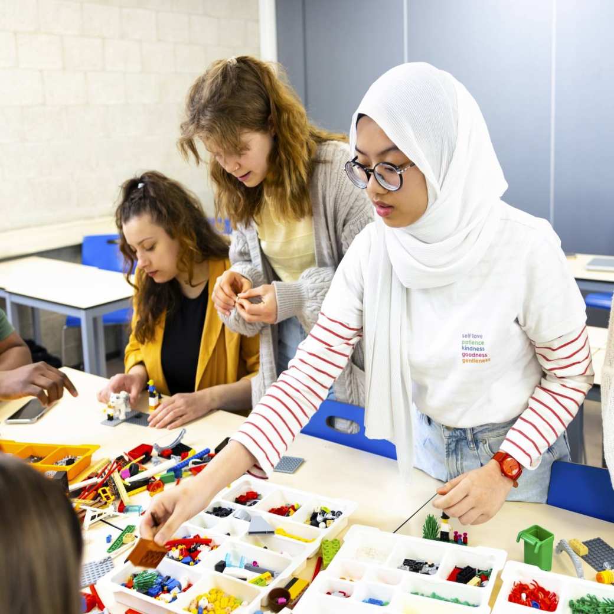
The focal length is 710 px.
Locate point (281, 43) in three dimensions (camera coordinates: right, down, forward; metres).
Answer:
(-0.20, -2.06, 5.60)

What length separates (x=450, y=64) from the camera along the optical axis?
4.80m

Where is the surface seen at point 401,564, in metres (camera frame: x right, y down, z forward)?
(0.16, 0.43, 1.18)

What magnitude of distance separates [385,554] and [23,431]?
1118mm

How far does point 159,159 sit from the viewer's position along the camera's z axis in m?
4.91

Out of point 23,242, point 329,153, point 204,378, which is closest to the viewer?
point 329,153

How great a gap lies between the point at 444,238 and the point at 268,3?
484 centimetres

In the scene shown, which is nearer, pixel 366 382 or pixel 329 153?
pixel 366 382

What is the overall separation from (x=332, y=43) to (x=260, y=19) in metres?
0.68

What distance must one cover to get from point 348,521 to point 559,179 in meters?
3.69

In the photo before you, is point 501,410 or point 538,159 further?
point 538,159

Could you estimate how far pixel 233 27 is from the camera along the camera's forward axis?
5387 mm

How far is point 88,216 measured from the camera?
4.52 m

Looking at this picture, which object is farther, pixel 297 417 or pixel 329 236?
pixel 329 236

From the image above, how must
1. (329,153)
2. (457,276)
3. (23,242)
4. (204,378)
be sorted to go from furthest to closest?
1. (23,242)
2. (204,378)
3. (329,153)
4. (457,276)

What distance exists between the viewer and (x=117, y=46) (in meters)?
4.48

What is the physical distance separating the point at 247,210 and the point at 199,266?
1.46 ft

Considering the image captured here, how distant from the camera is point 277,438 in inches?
52.4

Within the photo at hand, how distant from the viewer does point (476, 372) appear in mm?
1294

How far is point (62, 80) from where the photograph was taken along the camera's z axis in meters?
4.18

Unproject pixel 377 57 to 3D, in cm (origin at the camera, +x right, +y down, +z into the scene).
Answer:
(51, -179, 511)

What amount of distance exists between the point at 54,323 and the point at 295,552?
11.9 ft

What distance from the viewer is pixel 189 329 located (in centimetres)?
229
